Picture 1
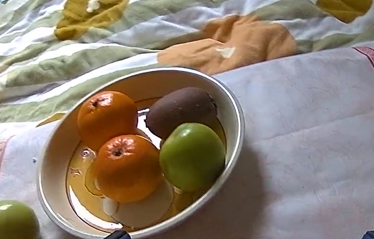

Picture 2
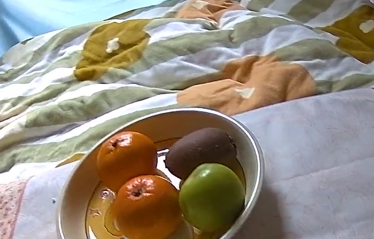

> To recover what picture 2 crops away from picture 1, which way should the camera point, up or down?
Down
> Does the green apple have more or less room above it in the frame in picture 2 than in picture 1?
More
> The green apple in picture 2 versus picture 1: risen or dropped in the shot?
Dropped
